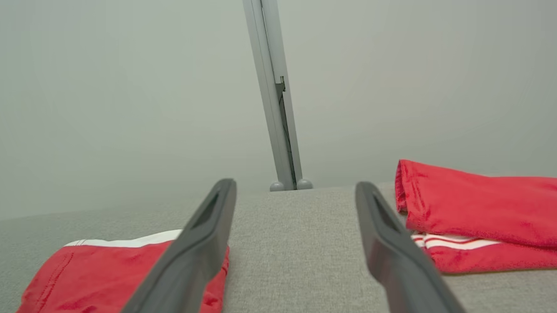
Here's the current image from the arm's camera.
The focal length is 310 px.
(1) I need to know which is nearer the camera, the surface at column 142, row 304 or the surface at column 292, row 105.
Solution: surface at column 142, row 304
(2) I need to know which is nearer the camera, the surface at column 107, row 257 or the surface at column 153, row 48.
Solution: surface at column 107, row 257
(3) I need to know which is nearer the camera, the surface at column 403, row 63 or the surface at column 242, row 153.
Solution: surface at column 403, row 63
